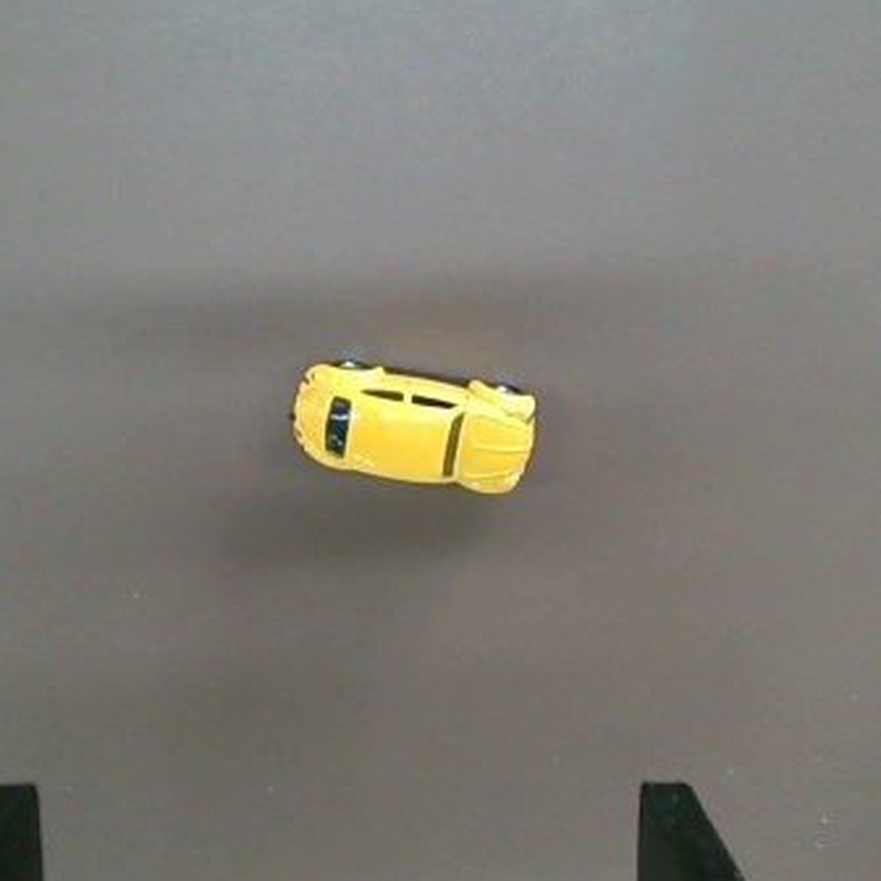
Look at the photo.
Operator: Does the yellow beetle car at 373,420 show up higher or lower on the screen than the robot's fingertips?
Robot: Higher.
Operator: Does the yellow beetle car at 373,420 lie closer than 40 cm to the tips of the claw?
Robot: Yes.
